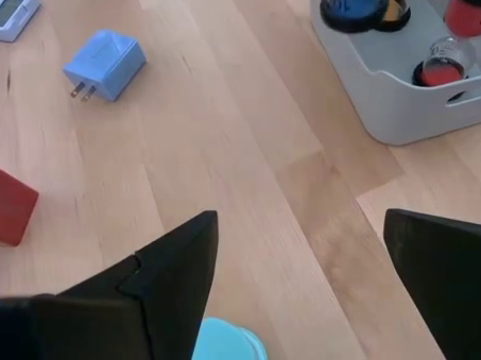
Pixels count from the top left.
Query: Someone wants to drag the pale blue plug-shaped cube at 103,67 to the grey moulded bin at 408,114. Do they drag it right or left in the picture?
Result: Right
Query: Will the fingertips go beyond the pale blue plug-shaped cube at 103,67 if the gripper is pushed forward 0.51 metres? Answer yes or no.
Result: Yes
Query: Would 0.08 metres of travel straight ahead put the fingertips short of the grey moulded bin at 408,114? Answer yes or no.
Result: Yes
